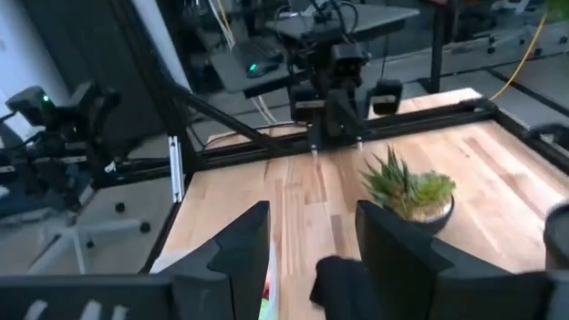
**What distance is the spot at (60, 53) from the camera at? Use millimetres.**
2454 mm.

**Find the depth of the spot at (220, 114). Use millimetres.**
665 mm.

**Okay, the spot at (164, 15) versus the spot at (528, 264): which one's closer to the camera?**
The spot at (528, 264).

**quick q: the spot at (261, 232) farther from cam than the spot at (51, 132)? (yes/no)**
No.

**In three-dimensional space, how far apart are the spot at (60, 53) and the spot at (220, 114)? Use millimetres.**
2591 mm.

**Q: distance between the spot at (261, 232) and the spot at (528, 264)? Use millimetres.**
457 mm.

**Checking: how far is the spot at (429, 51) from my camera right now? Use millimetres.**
3339 mm.

